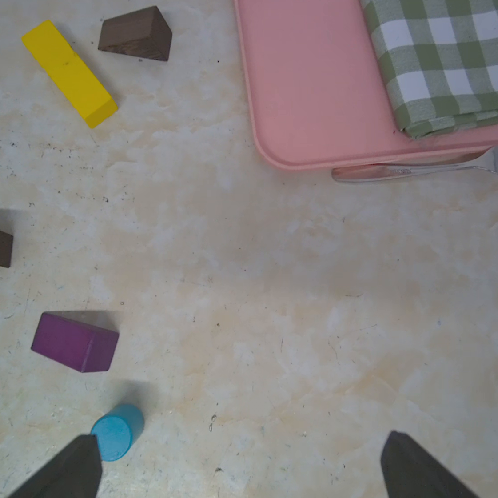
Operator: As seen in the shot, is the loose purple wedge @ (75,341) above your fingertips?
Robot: Yes.
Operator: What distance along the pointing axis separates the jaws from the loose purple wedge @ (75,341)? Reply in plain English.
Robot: Along the gripper's pointing direction, the loose purple wedge @ (75,341) lies ahead of the fingertips by 0.113 m.
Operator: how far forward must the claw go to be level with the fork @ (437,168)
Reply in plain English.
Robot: Moving straight along its axis, the tool tip reaches the level of the fork @ (437,168) after 0.220 m.
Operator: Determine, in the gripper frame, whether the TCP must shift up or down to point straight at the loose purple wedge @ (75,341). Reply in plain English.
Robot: To aim directly at the loose purple wedge @ (75,341), the end effector must shift, in its own frame, down.
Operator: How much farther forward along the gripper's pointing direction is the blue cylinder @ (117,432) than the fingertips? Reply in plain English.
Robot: The forward distance from the fingertips along the gripper's axis to the blue cylinder @ (117,432) is 0.075 m.
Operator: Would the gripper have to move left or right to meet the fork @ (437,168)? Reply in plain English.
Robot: Compared with the jaws, the fork @ (437,168) is off to the right.
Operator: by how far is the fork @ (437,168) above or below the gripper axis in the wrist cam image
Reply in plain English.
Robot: Looking through the wrist camera, the vertical separation between the gripper's forward line and the fork @ (437,168) is 0.044 m up.
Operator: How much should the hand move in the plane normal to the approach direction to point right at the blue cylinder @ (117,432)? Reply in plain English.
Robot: The alignment correction needed for the blue cylinder @ (117,432) in the tool frame is 0.089 m left and 0.097 m down.
